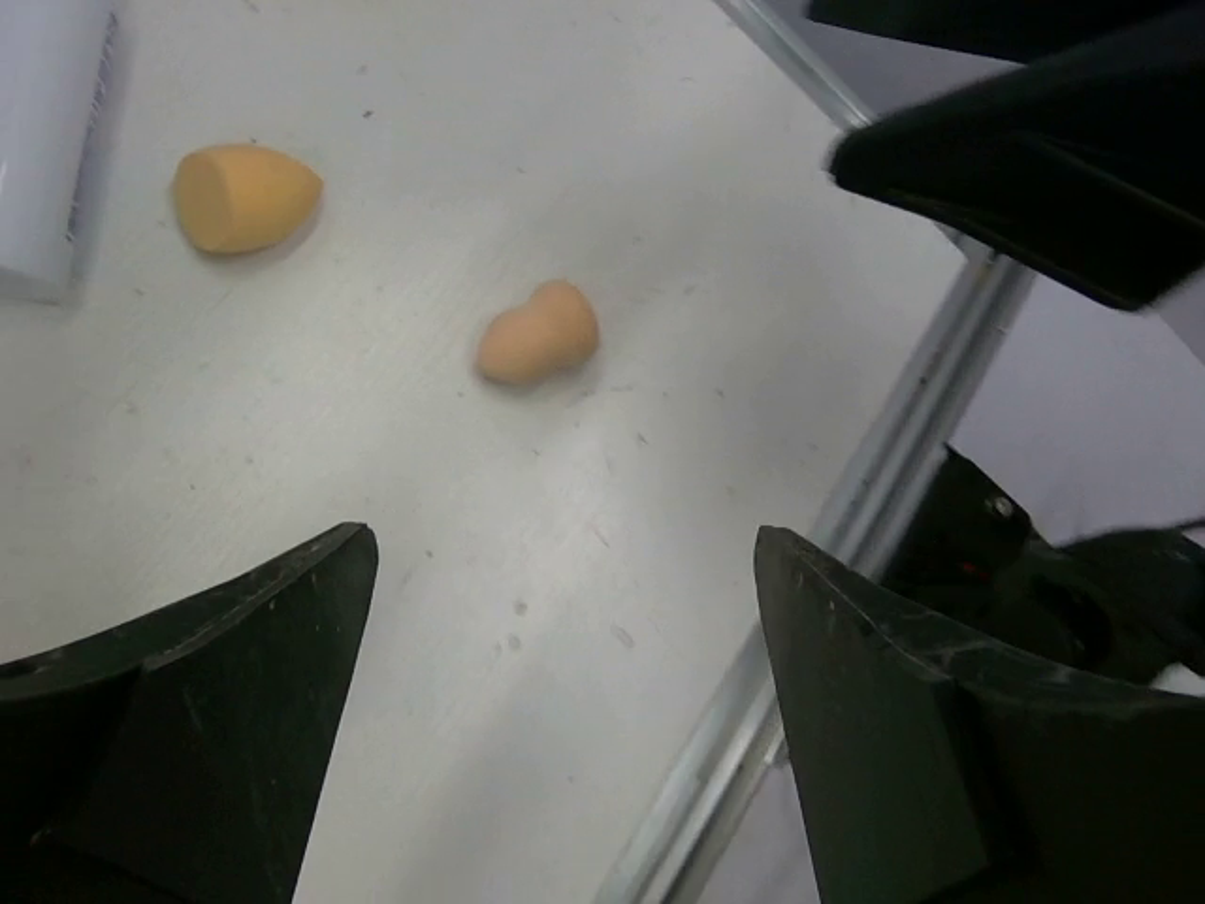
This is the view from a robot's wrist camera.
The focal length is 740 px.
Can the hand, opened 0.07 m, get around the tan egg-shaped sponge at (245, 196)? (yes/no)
Yes.
